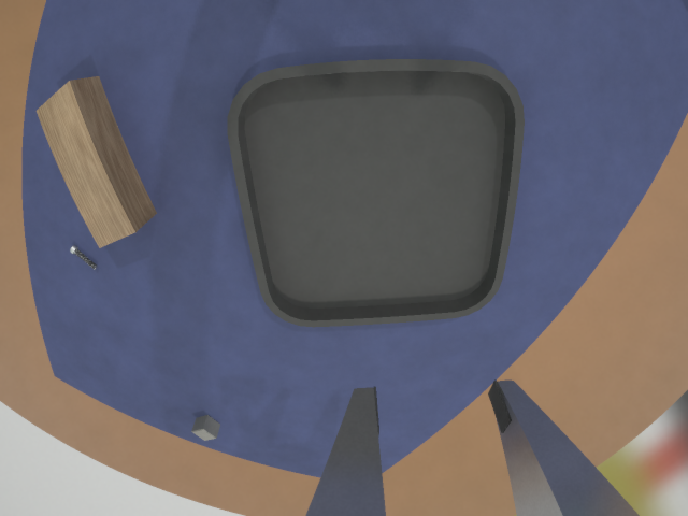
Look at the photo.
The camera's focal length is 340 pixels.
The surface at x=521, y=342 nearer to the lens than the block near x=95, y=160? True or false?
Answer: False
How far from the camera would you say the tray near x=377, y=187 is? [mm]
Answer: About 249 mm
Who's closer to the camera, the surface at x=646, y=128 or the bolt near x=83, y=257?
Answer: The surface at x=646, y=128
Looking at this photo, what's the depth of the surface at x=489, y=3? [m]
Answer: About 0.177 m
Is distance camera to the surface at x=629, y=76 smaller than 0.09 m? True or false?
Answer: False
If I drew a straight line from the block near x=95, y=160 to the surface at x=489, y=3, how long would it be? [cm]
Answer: About 31.1 cm
